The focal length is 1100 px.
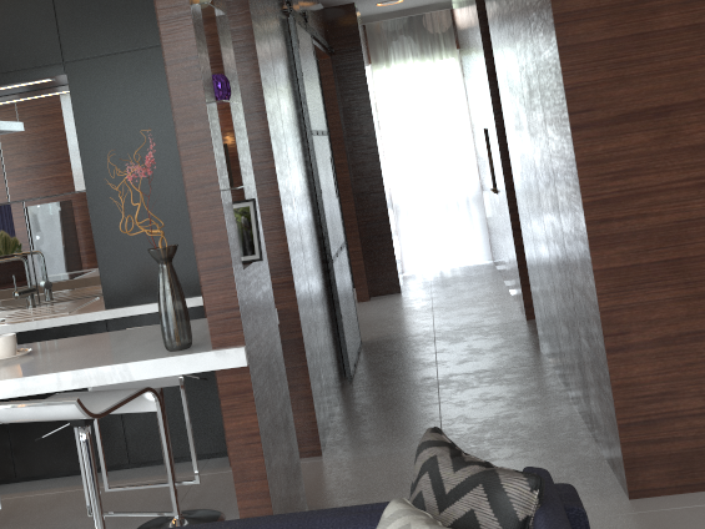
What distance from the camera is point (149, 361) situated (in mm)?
3489

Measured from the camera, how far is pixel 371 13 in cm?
1040

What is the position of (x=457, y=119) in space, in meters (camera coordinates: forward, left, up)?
(10.74, -1.02, 1.42)

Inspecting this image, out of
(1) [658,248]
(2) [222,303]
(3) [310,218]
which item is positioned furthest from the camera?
(3) [310,218]

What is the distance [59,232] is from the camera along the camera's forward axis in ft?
18.8

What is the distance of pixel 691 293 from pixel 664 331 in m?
0.15

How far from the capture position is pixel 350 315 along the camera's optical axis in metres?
6.90

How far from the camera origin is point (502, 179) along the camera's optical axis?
24.6 ft

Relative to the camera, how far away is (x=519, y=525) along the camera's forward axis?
2103 mm

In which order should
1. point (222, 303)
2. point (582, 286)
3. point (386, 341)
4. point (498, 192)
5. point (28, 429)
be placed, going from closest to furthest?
point (222, 303), point (582, 286), point (28, 429), point (386, 341), point (498, 192)

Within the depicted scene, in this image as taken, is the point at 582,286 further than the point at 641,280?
Yes

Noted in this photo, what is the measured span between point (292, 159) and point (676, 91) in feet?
7.37

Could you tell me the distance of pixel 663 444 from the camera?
12.6ft

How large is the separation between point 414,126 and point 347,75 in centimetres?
143

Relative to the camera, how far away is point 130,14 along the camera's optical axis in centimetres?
491

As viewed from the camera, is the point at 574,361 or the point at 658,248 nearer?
the point at 658,248

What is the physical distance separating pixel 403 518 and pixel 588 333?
2.19 m

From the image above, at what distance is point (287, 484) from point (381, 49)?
7420 mm

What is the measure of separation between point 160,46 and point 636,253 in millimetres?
2349

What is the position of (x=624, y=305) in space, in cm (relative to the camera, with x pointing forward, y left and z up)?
(380, -91, -13)

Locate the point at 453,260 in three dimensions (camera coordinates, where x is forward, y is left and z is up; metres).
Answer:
(10.88, -0.98, 0.05)

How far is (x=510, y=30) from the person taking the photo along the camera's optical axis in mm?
5191

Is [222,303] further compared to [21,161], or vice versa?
[21,161]
